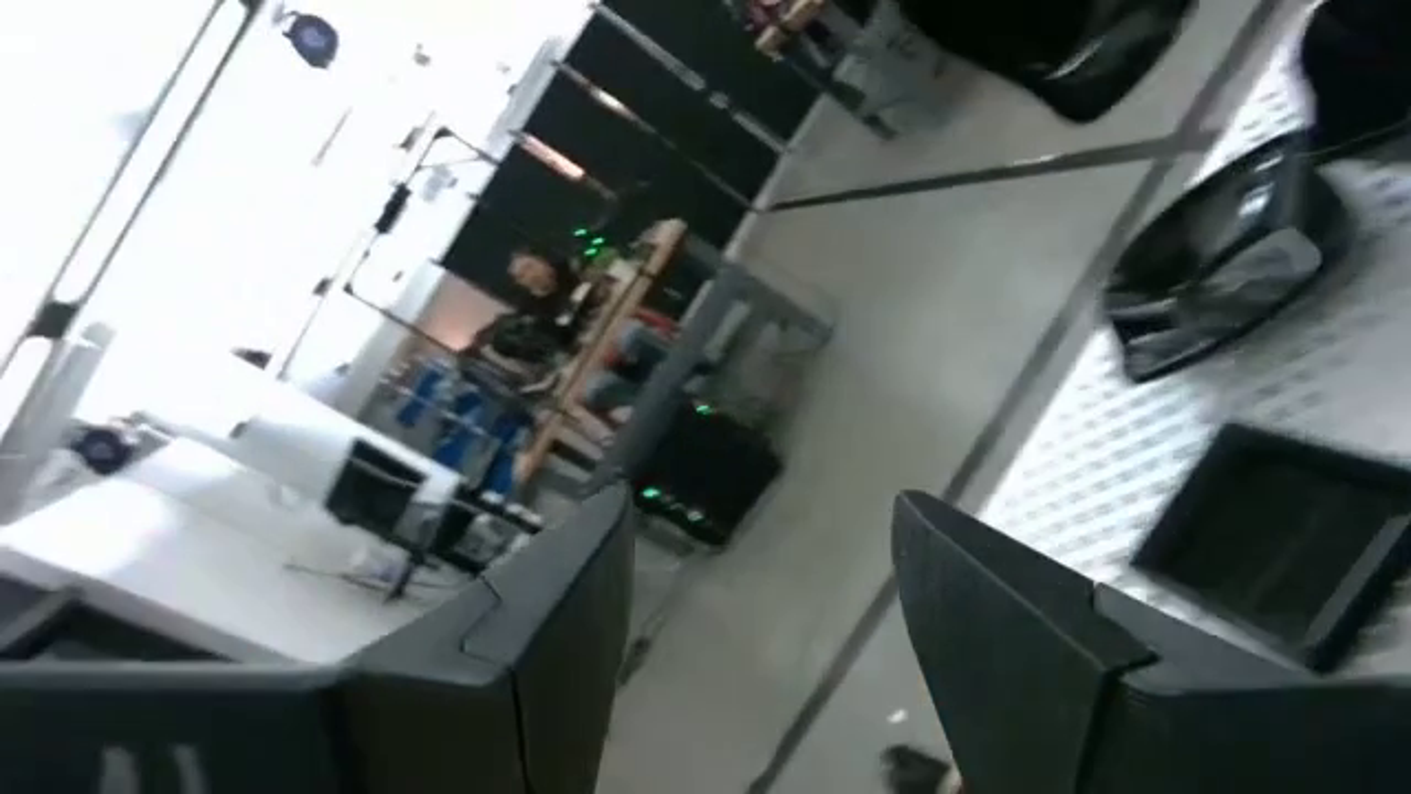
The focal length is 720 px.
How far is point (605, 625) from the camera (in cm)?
8.6
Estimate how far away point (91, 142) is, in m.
2.24
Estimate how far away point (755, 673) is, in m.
2.30
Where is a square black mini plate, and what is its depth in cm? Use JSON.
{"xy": [1275, 543], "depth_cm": 20.7}
